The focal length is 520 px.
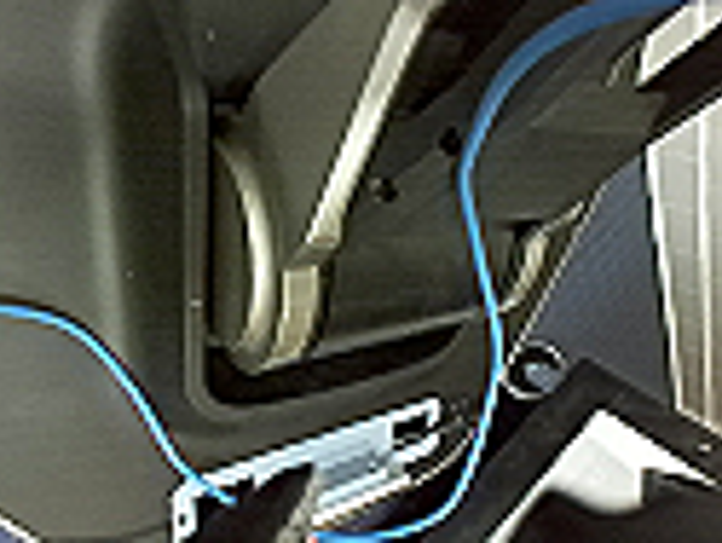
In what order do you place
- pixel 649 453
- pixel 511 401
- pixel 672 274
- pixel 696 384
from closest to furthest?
pixel 649 453, pixel 511 401, pixel 672 274, pixel 696 384

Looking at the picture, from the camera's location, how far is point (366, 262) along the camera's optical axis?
0.771 feet

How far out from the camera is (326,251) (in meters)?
0.205

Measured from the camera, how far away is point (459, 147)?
16.8cm

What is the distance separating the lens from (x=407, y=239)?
243 mm

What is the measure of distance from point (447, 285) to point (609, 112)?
121 mm

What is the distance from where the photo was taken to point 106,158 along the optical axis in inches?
9.78

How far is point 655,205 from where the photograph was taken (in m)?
1.235

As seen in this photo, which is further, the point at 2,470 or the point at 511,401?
the point at 511,401

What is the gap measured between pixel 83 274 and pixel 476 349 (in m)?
0.308

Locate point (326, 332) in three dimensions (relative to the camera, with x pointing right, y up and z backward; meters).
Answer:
(-0.016, -0.028, -0.240)

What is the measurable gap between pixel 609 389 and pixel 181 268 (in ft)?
2.990

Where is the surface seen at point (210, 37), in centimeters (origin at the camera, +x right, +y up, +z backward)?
(-8.2, 12.9, -29.0)

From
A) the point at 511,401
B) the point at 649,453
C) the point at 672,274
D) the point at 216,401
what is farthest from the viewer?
the point at 672,274

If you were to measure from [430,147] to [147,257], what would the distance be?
161mm

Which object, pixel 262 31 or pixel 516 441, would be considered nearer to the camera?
pixel 262 31

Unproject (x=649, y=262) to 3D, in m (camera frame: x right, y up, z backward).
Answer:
(0.767, 0.023, -1.350)

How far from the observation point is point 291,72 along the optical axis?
0.640 ft

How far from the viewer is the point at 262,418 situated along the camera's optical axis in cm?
31.0

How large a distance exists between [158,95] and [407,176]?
0.418 feet

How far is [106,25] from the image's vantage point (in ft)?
0.771

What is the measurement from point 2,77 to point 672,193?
128.8 centimetres

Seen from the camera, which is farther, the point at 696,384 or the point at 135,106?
the point at 696,384
